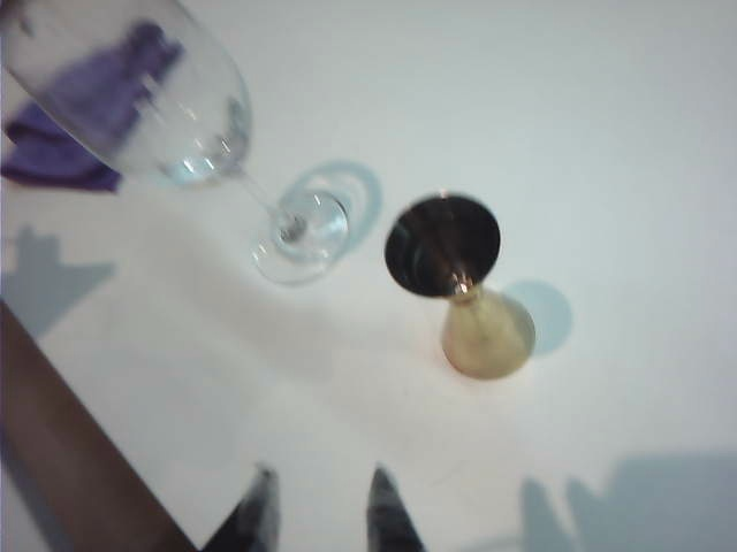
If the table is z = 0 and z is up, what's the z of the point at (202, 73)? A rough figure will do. 16 cm.
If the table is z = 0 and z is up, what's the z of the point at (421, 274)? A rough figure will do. 11 cm.
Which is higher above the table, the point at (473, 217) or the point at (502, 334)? The point at (473, 217).
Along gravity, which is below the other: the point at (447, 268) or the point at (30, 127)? The point at (30, 127).
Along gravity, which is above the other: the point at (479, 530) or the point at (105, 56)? The point at (105, 56).
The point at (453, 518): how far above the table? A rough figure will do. 0 cm.
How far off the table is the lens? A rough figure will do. 29 cm.
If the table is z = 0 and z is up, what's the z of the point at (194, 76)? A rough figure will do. 16 cm.
